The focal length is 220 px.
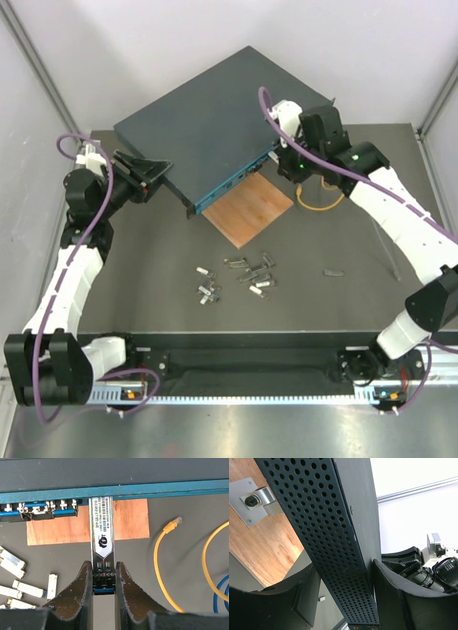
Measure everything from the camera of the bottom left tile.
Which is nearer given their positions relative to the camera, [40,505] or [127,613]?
[127,613]

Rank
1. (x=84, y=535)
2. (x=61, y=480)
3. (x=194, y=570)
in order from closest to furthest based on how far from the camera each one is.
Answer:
(x=61, y=480)
(x=84, y=535)
(x=194, y=570)

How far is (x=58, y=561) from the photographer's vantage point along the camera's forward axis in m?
0.402

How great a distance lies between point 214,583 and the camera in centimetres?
43.1

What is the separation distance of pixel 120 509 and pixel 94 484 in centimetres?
29.5

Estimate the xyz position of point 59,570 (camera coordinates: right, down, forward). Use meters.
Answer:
(-0.100, 0.048, 0.403)

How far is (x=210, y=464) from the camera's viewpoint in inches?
4.65

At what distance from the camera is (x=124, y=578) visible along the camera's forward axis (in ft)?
0.358

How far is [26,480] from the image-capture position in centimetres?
10.7

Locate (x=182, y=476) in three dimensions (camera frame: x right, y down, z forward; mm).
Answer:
(37, -36, 117)

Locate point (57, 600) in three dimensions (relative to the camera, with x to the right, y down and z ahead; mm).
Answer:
(-21, 21, 83)

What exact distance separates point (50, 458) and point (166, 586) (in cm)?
36.2

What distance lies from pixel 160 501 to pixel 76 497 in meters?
0.328

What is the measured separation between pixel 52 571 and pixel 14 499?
30.9cm

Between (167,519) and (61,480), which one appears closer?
(61,480)

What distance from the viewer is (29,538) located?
39.0 centimetres

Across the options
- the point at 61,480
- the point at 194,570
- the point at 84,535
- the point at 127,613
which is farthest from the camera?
the point at 194,570

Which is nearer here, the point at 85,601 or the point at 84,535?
the point at 85,601

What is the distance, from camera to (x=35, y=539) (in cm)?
39.0

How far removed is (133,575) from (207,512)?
18.7 cm

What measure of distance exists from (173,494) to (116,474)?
0.058 m

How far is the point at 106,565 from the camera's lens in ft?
0.425

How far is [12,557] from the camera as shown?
38.9 cm
